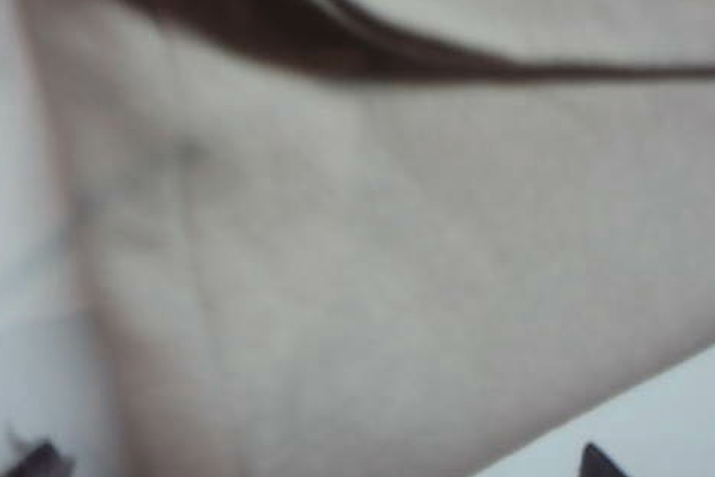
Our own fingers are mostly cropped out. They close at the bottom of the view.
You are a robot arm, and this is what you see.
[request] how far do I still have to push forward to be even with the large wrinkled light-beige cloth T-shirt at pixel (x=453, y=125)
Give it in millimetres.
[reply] about 64 mm
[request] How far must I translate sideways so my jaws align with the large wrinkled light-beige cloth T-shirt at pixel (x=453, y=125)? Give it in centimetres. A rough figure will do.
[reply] right by 2 cm
